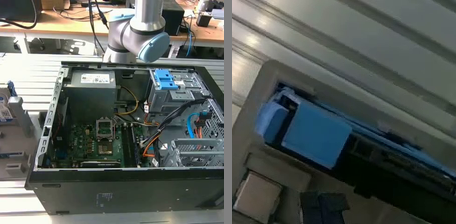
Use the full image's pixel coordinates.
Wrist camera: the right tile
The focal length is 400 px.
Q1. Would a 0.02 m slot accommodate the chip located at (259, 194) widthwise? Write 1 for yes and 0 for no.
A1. 0

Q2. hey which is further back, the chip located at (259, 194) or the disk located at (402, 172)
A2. chip

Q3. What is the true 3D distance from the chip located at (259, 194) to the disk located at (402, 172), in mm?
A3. 166

